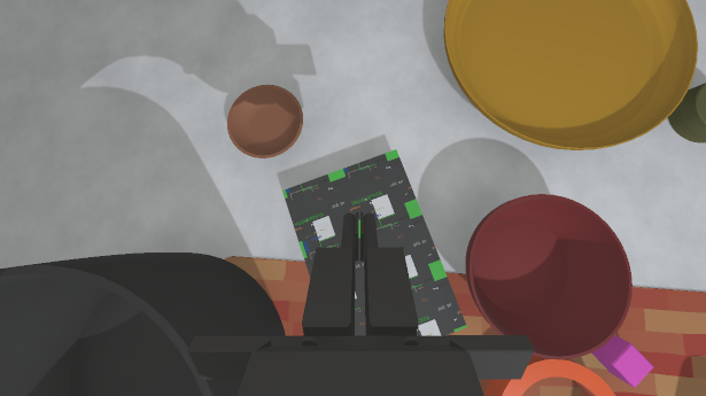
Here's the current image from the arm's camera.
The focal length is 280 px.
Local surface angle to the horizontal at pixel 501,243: 0 deg
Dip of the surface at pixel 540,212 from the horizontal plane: 60 deg
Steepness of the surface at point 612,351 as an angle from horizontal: 89 deg
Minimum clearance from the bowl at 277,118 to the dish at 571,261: 181 millimetres
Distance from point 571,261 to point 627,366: 87 millimetres
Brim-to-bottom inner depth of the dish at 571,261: 42 millimetres
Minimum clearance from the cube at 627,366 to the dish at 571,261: 38 millimetres
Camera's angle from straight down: 5 deg
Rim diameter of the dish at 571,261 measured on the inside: 119 millimetres
